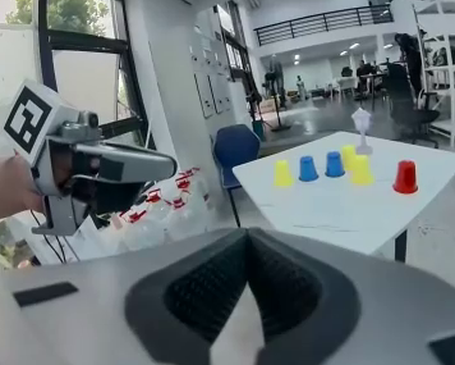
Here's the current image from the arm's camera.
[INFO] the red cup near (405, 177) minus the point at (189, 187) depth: -1.22 metres
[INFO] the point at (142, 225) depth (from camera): 1.31 metres
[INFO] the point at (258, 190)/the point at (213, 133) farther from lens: the point at (213, 133)
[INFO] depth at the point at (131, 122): 1.84 metres
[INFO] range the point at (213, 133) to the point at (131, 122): 0.87 metres
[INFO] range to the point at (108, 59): 1.57 metres
